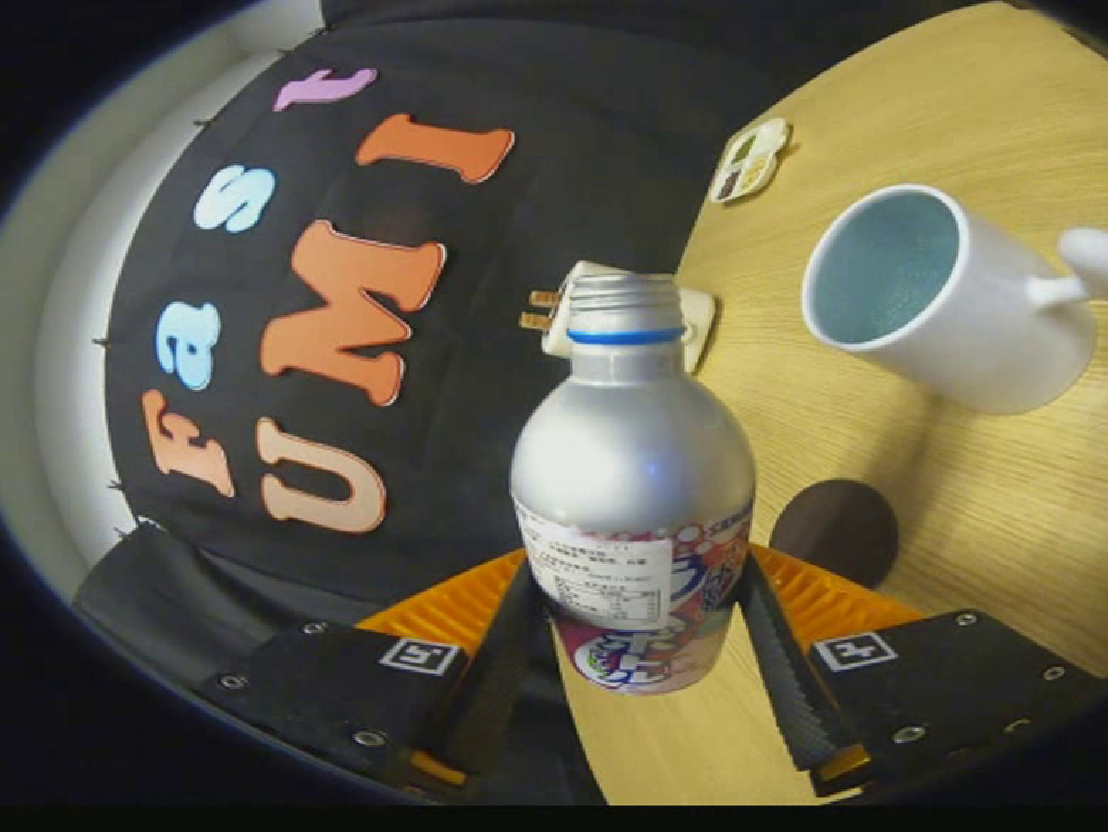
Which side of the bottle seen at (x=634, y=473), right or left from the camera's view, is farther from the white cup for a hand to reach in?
left
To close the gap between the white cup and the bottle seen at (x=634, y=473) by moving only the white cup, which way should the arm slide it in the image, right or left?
left
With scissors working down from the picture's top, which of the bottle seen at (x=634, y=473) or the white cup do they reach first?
the white cup
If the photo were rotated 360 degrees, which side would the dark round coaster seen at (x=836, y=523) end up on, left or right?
right
